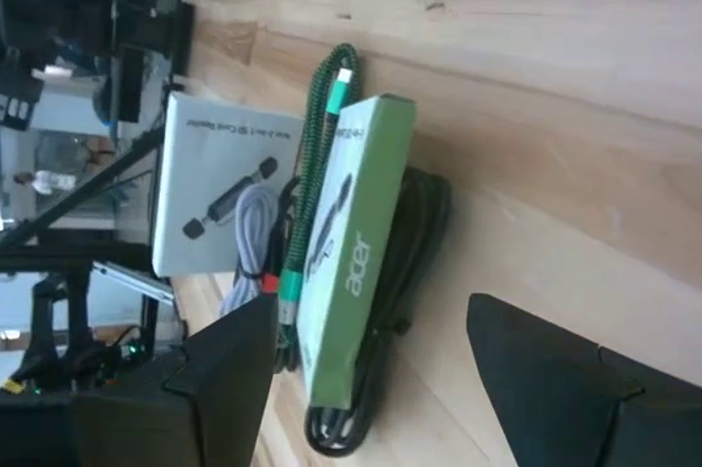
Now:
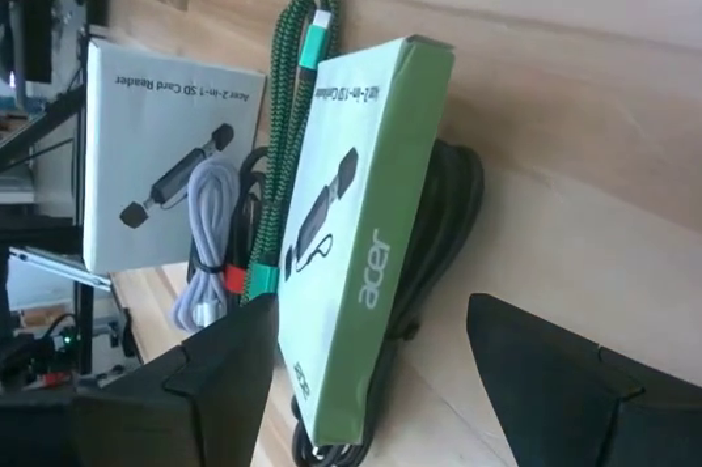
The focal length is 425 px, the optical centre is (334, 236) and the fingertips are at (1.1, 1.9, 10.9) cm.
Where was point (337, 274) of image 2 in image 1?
[332, 269]
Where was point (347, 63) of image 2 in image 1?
[354, 110]
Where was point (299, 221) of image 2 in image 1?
[317, 234]
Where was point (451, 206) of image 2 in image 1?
[424, 220]
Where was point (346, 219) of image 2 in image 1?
[340, 226]
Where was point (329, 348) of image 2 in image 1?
[324, 324]
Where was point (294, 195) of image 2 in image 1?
[317, 215]
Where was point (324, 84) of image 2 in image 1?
[340, 126]
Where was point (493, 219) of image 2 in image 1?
[461, 232]
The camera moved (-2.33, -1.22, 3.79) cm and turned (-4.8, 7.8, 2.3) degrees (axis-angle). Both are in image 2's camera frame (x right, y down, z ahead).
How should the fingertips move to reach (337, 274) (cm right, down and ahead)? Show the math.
Same point in image 1: (332, 269)
Lens distortion: small
Corrected for the turn = (332, 269) rotated by (4.8, -7.8, -2.3) degrees = (274, 235)
Disparity in x = 274 - 337 = -63 px
Pixels from centre = 274 - 334 = -60 px
Depth = (focal length · move right - pixels from centre · move ahead) / disparity = (425 · (-2.33) - (-60) · 3.79) / (-63) = (-990.25 - (-227.4)) / (-63) = -762.85 / (-63) = 12.1 cm
Right of the camera = (x - centre x) · depth / focal length = (337 - 334) · 12.1 / 425 = 0.1 cm
Down from the camera = (y - centre y) · depth / focal length = (274 - 236) · 12.1 / 425 = 1.1 cm
Offset = (right, down, depth) - fingertips = (0.1, 1.1, 12.1) - (1.1, 1.9, 10.9) = (-1.0, -0.8, 1.2) cm
Would closing now pinch that exact spot? maybe
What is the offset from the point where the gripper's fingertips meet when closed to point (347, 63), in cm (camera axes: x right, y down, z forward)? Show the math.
Same point in image 1: (354, 110)
Lens distortion: small
Corrected for the turn = (354, 110) rotated by (4.8, -7.8, -2.3) degrees = (290, 70)
Disparity in x = 290 - 347 = -57 px
Pixels from centre = 290 - 334 = -44 px
Depth = (focal length · move right - pixels from centre · move ahead) / disparity = (425 · (-2.33) - (-44) · 3.79) / (-57) = (-990.25 - (-166.76)) / (-57) = -823.49 / (-57) = 14.4 cm
Right of the camera = (x - centre x) · depth / focal length = (347 - 334) · 14.4 / 425 = 0.4 cm
Down from the camera = (y - centre y) · depth / focal length = (63 - 236) · 14.4 / 425 = -5.9 cm
Offset = (right, down, depth) - fingertips = (0.4, -5.9, 14.4) - (1.1, 1.9, 10.9) = (-0.7, -7.8, 3.5) cm
Would closing now pinch that exact spot? no
